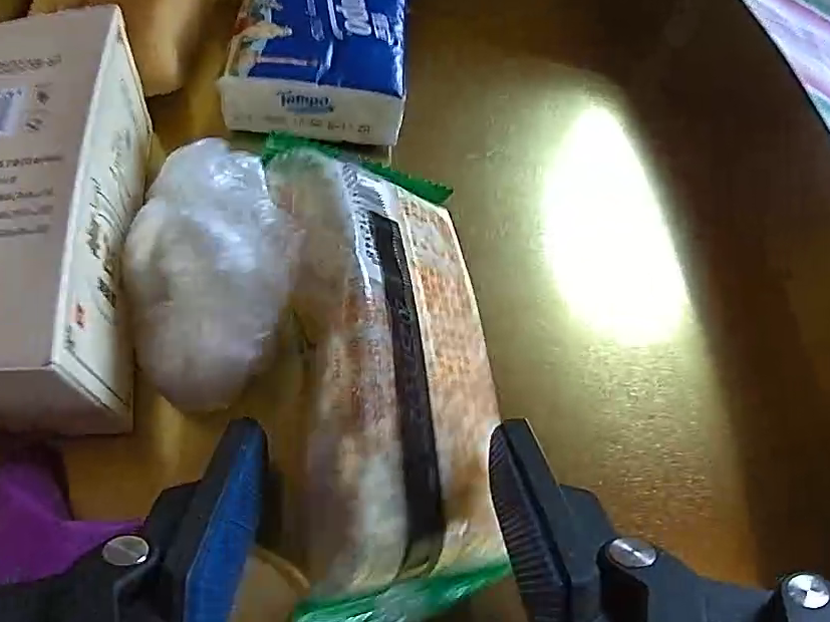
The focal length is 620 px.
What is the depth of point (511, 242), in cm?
19.1
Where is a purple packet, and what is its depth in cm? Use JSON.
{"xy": [20, 513], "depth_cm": 10.2}
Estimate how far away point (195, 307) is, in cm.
12.9
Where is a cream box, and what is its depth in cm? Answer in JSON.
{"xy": [9, 211], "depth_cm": 11.1}
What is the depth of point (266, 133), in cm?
18.5
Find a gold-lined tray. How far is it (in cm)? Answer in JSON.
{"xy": [692, 91], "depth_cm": 23.8}
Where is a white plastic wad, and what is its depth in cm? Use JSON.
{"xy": [211, 271], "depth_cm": 12.9}
